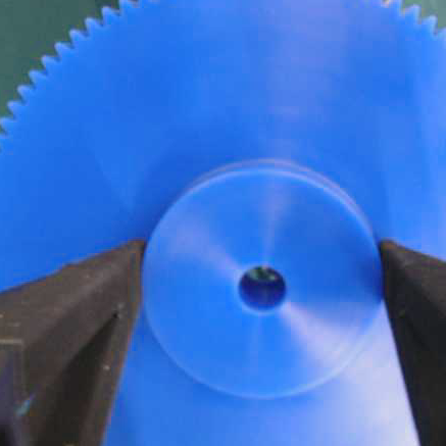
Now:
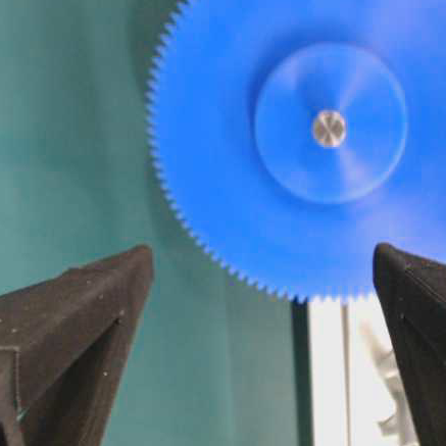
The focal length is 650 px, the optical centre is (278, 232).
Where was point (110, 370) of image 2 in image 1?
on the gripper
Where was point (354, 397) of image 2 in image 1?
out of view
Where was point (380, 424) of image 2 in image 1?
out of view
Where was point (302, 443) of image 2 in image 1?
out of view
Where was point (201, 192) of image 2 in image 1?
hidden
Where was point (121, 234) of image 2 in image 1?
hidden
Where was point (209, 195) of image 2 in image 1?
hidden
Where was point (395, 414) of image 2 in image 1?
out of view
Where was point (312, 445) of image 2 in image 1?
out of view
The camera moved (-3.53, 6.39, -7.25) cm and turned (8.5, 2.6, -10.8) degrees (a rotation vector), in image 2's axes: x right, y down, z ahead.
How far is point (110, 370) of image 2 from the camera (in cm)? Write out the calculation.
In image 1: it moves with the camera, so can't triangulate
Depth by eye ~ 13.6 cm
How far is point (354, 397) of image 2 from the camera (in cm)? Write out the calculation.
In image 1: out of view, so can't triangulate
Depth by eye ~ 32.1 cm
